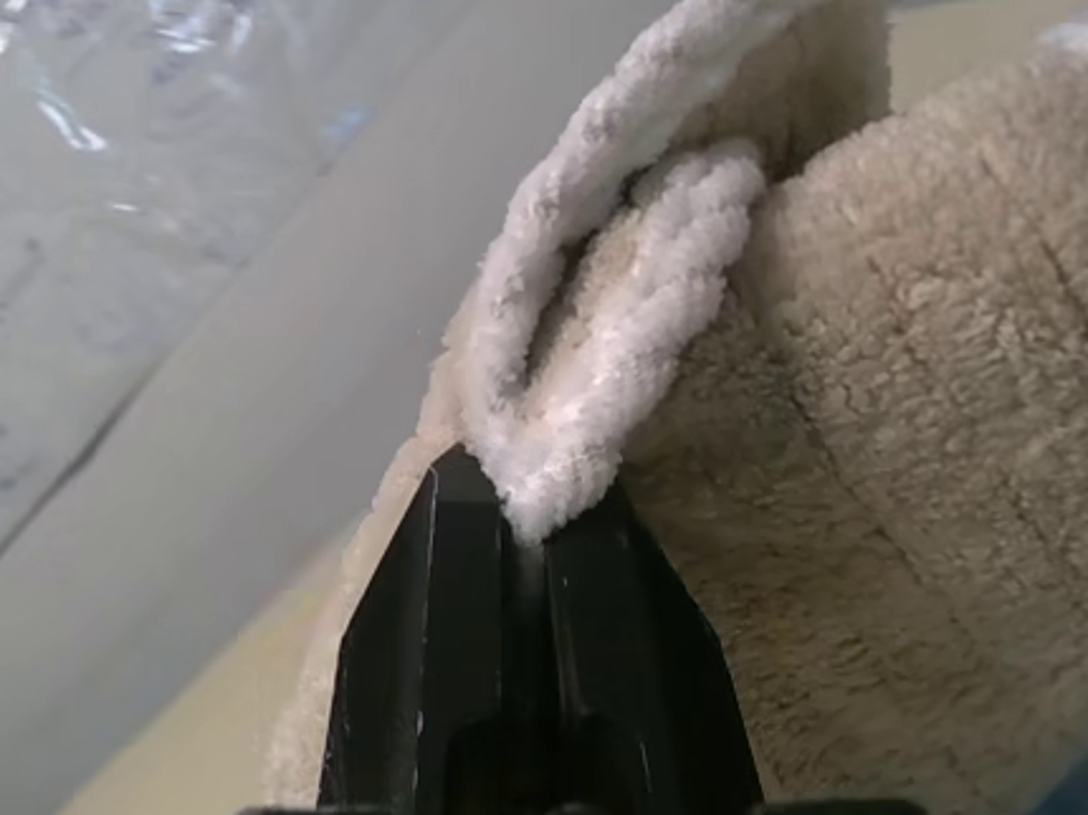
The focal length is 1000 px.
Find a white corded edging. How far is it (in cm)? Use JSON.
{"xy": [552, 461], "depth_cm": 10.5}
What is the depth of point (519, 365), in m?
0.116
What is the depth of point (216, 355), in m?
1.143
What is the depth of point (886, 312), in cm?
11.3
